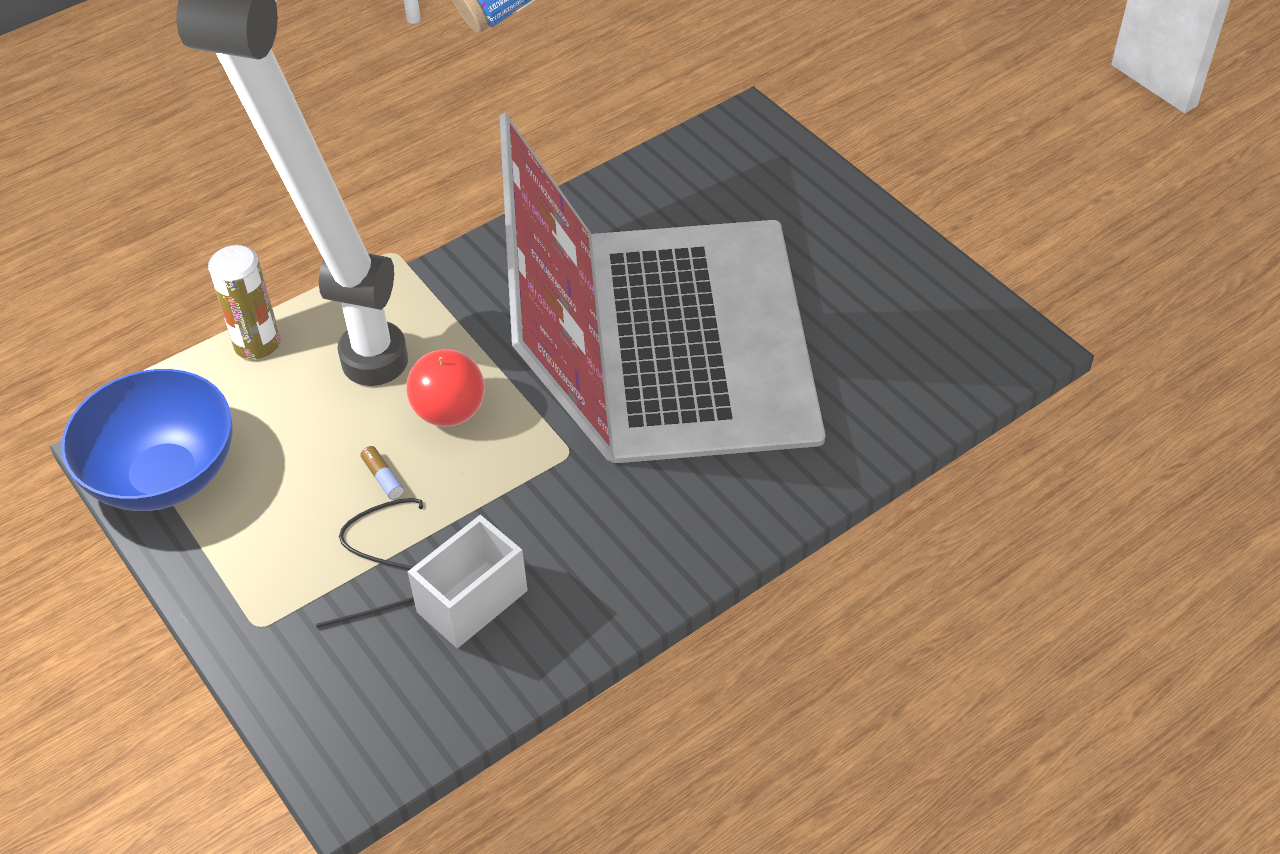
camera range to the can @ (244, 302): 1.74 m
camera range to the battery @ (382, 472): 1.69 m
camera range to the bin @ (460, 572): 1.61 m
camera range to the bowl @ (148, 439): 1.74 m
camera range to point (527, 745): 2.23 m
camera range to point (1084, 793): 2.17 m
